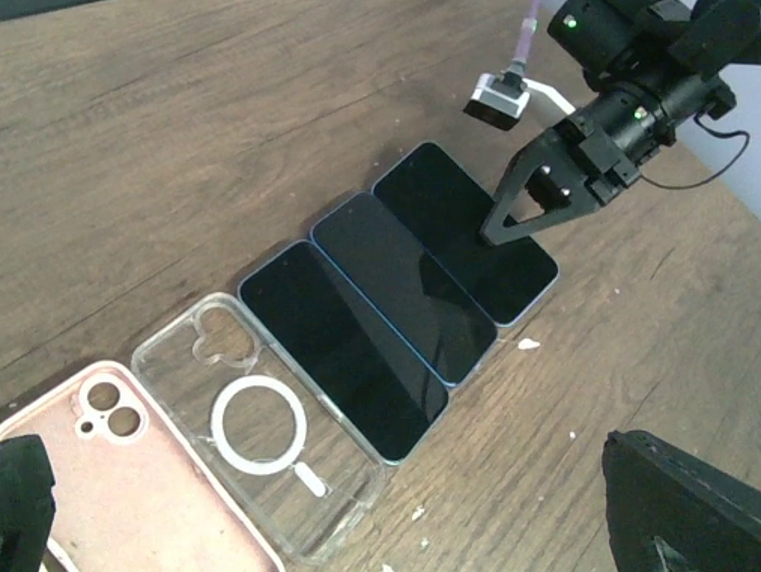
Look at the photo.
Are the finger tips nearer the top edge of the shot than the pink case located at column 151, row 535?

Yes.

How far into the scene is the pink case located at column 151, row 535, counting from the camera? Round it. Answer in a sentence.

The depth is 29 cm.

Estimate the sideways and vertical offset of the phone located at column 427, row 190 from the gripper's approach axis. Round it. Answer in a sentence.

Move 8 cm right and 8 cm down.

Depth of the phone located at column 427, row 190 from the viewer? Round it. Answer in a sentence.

It's roughly 47 cm from the lens.

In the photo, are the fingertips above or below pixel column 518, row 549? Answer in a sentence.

In the photo, the fingertips are above pixel column 518, row 549.

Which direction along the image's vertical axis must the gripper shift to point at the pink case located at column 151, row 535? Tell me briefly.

Down in the wrist-cam view.

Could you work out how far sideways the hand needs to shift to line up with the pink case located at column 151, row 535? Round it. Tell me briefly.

Looks like 8 cm left.

